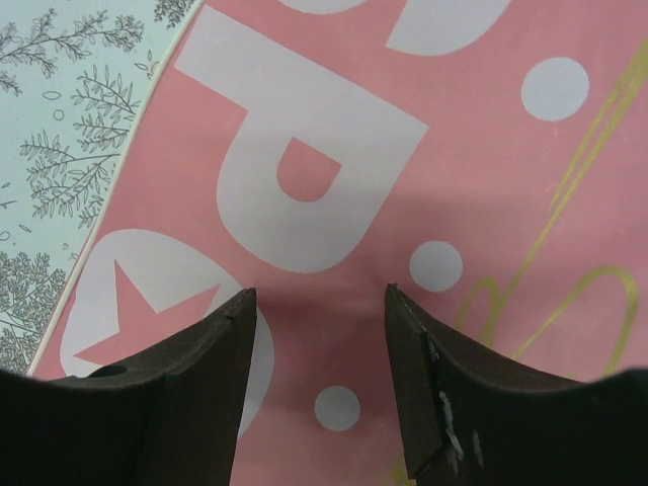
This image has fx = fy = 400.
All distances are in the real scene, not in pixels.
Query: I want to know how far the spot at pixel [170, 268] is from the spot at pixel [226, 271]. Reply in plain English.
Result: Measured in 3D, the distance from the spot at pixel [170, 268] to the spot at pixel [226, 271] is 0.024 m.
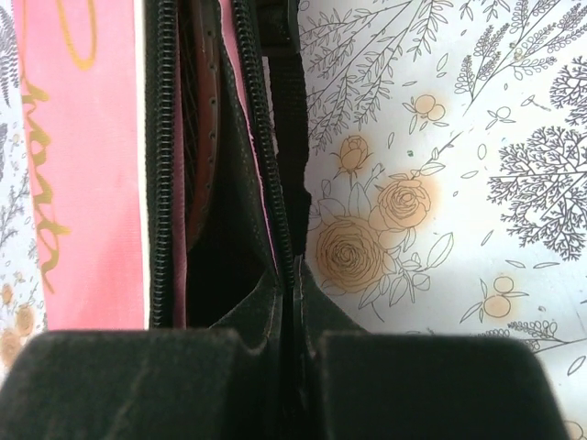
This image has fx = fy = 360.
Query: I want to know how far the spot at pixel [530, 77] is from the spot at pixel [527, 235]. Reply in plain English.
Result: Measured in 3D, the distance from the spot at pixel [530, 77] to the spot at pixel [527, 235] is 0.073 m.
